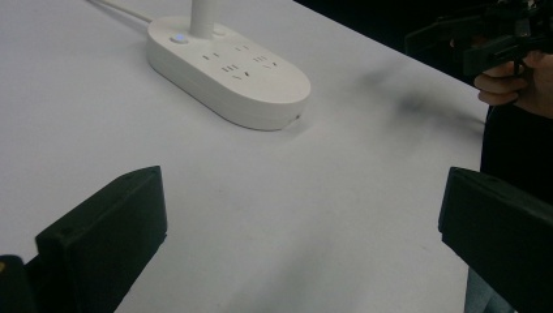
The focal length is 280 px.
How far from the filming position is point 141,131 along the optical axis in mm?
211

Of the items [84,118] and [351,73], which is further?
[351,73]

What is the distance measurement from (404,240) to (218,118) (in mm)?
177

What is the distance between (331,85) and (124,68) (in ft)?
0.765

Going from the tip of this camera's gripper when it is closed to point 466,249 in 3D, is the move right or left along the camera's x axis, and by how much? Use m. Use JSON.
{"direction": "right", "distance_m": 0.043}

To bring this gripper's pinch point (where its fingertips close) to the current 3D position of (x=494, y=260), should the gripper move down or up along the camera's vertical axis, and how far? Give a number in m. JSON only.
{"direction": "down", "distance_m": 0.018}

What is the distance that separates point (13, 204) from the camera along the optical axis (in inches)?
5.82

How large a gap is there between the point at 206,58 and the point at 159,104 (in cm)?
6.0

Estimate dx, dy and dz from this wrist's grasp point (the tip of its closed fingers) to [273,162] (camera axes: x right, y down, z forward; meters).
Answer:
(-0.012, -0.003, 0.112)

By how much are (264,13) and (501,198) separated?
0.497 meters

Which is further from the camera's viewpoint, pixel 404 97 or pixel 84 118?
pixel 404 97

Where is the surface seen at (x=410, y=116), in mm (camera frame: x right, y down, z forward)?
(168, -51, 356)

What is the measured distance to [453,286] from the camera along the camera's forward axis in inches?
7.29

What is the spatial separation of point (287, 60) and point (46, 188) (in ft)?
0.983

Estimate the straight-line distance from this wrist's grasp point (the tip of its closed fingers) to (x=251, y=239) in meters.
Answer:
0.075

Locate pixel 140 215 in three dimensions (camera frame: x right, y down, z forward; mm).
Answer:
(-36, 15, 74)

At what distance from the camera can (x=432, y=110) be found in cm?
38.9

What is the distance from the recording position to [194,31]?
27.4cm

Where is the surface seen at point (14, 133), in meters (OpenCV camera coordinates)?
(-0.167, -0.015, 0.179)

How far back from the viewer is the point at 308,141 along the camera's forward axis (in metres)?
0.258

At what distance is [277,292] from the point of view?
15.2 centimetres

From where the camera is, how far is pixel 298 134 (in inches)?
10.27

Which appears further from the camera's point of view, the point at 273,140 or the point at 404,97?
the point at 404,97

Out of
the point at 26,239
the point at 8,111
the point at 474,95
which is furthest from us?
the point at 474,95

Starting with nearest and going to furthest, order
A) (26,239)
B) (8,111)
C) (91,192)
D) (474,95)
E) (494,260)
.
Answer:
(494,260)
(26,239)
(91,192)
(8,111)
(474,95)

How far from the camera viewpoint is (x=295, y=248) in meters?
0.174

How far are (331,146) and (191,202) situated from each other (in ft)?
0.462
